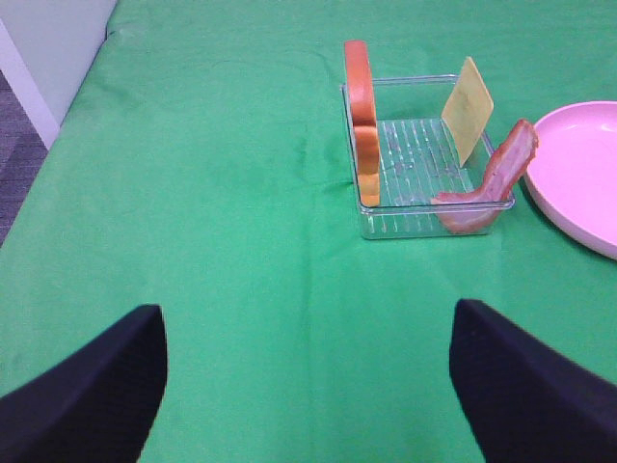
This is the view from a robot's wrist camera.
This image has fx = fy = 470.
What's the z-distance of point <578, 327> from the camera in inches? A rough figure will do. -> 15
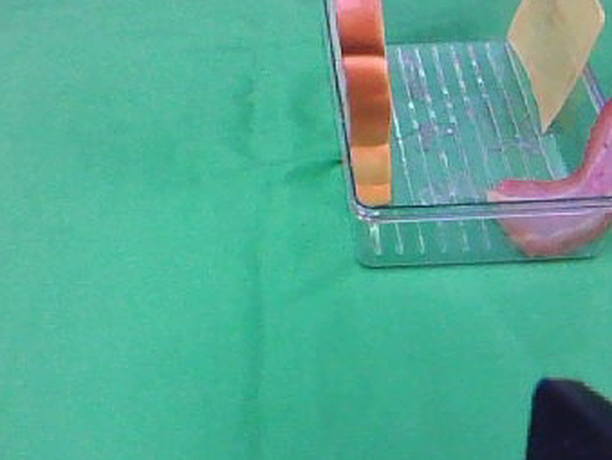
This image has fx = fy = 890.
What's the z-distance of point <490, 350> from the camera in inches? A rough figure will do. -> 17
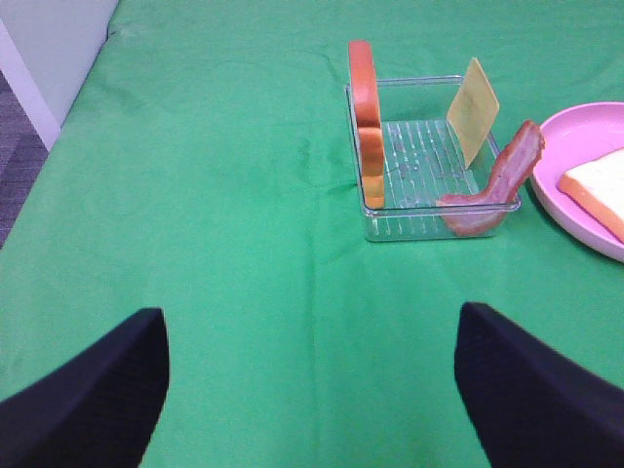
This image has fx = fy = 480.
What's the z-distance of point <579, 56> from the camera in inches? A rough figure will do. -> 25
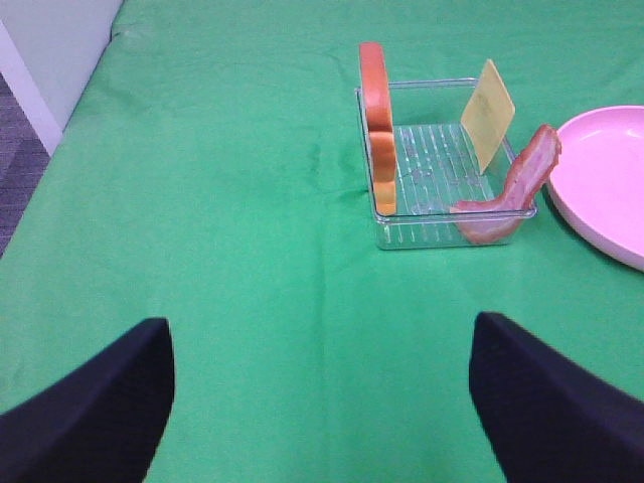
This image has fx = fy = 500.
What's the z-distance of point <460, 172> from the camera in inches? A rough figure will do. -> 20
